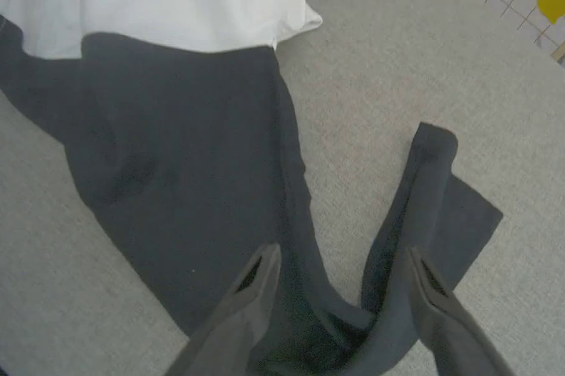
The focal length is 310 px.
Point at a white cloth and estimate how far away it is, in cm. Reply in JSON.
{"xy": [199, 26], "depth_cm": 18.4}
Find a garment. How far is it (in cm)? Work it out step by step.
Location: (168, 118)
Opposite edges: (149, 286), (264, 46)
Size in the image = √((264 - 149)² + (286 - 46)²) = 266 px
Physical size ≈ 16.0 cm
Distance = focal length · physical size / size in the image = 310 · 16.0 / 266 = 18.6 cm
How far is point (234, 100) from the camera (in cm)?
19.3
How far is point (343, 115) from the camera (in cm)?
22.5
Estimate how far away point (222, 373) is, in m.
0.068
